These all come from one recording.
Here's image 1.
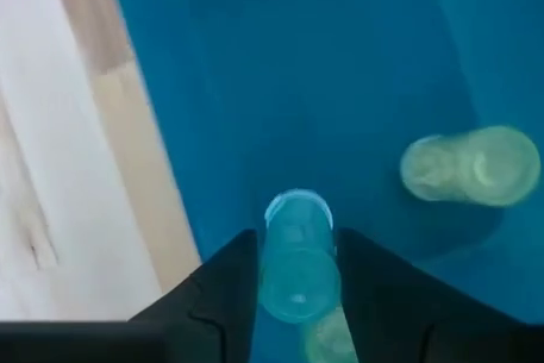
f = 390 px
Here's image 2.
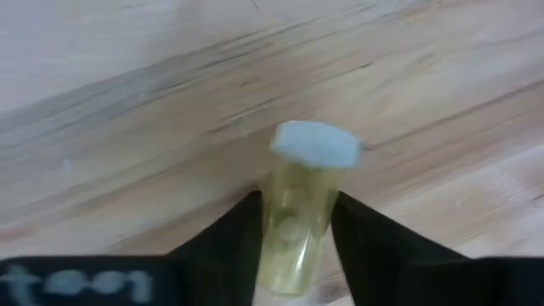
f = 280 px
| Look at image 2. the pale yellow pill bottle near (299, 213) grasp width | 2.7cm |
